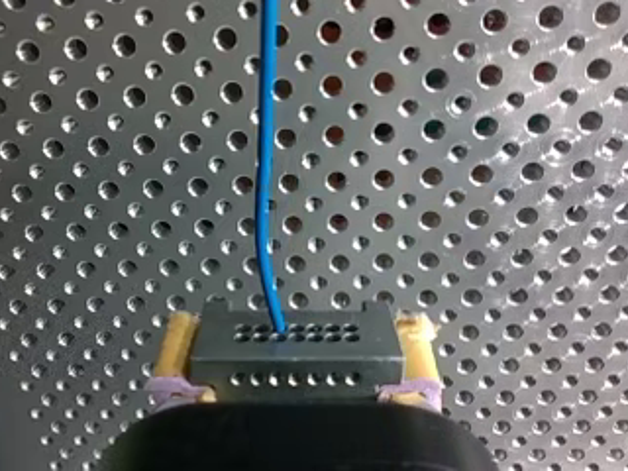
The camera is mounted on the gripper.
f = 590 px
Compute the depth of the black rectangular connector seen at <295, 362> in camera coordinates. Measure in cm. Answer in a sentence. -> It's about 11 cm away.
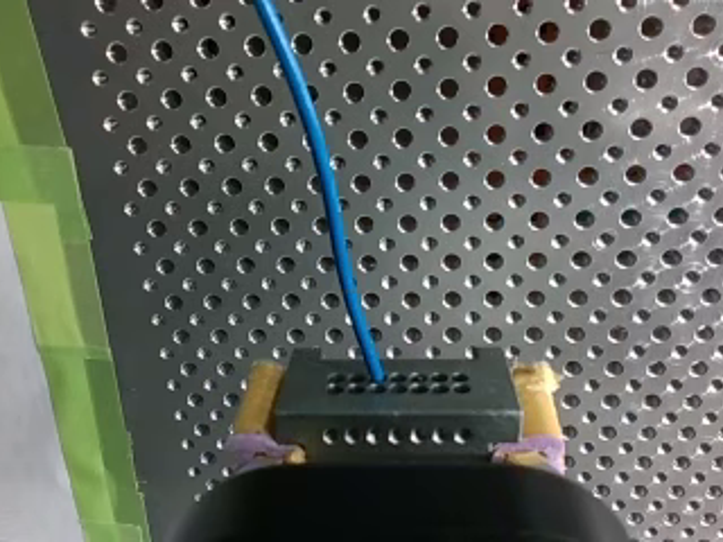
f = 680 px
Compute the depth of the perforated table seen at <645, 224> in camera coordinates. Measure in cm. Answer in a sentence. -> It's about 30 cm away.
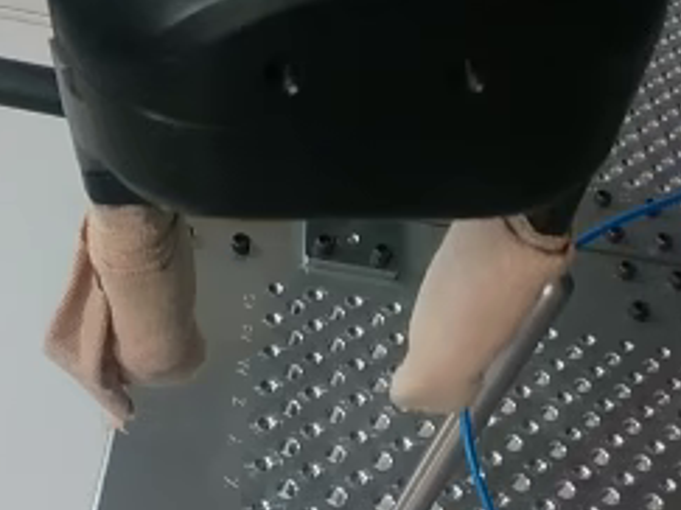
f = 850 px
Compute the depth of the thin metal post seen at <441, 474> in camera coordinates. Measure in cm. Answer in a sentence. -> It's about 28 cm away.
